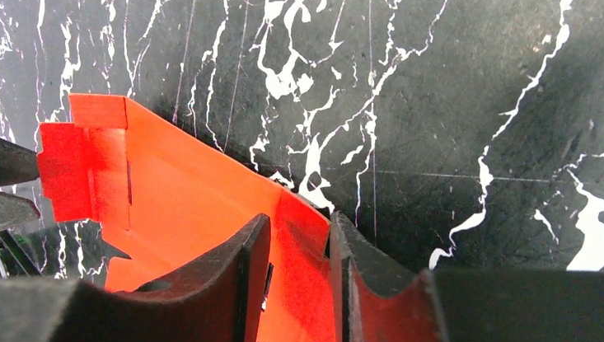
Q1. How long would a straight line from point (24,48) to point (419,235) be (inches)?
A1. Approximately 13.4 in.

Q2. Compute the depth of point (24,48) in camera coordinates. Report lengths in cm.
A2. Approximately 30.0 cm.

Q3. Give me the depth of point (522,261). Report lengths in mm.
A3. Approximately 113 mm.

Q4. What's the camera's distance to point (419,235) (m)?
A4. Approximately 0.132 m.

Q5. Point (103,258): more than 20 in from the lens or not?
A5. Nope.

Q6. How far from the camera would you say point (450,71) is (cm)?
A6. Approximately 11.5 cm.

